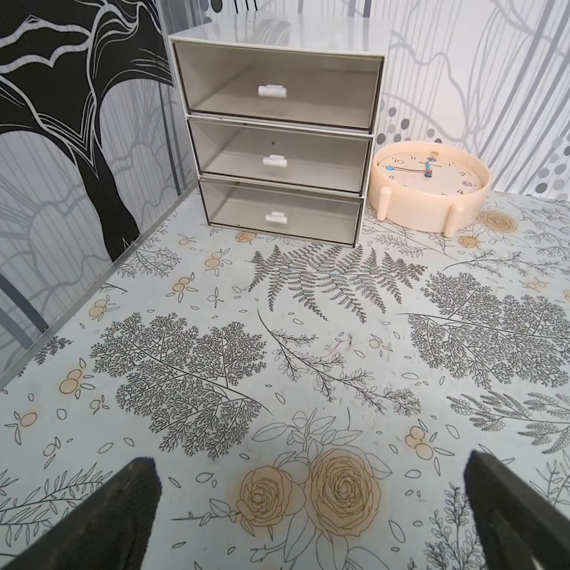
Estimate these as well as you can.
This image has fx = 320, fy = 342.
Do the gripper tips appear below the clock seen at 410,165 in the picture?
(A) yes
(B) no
A
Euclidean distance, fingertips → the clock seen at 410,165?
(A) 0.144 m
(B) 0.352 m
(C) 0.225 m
B
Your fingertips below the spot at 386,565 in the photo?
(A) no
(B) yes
A
